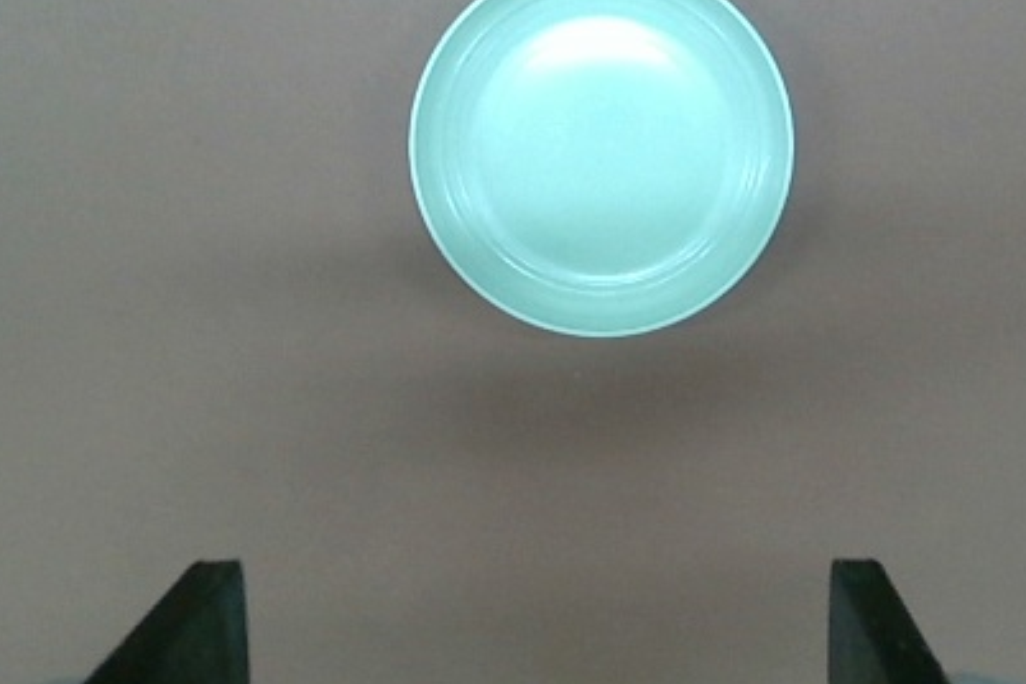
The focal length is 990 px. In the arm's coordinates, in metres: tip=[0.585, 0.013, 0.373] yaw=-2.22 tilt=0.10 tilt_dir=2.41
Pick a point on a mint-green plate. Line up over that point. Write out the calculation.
Mint-green plate: at (603, 121)
Where the gripper would land: (588, 194)
Offset right in the image ≈ 0.008 m
Offset up in the image ≈ 0.039 m
Image right, in the arm's axes = (cos(yaw), sin(yaw)) = (cos(-2.22), sin(-2.22)) = (-0.605, -0.797)
Image up, in the arm's axes = (-sin(yaw), cos(yaw)) = (0.797, -0.605)
Move = offset right · image right + offset up · image up = 0.008 · (-0.605, -0.797) + 0.039 · (0.797, -0.605) = (0.026, -0.030) m
New position = tip + move = (0.585, 0.013) + (0.026, -0.030) = (0.611, -0.017) m
Distance to move = √(0.026² + (-0.030)²) = 0.040 m
Lined up before moving (within 0.02 m)? 0.040 ≥ 0.02, so no
